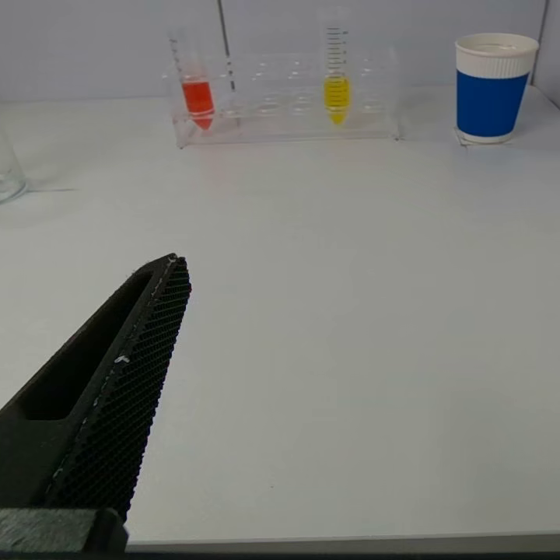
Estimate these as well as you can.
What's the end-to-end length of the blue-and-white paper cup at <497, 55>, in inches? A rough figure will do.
4 in
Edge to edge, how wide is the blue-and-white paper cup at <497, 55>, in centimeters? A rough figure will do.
6 cm
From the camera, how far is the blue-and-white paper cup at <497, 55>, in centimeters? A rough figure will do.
45 cm
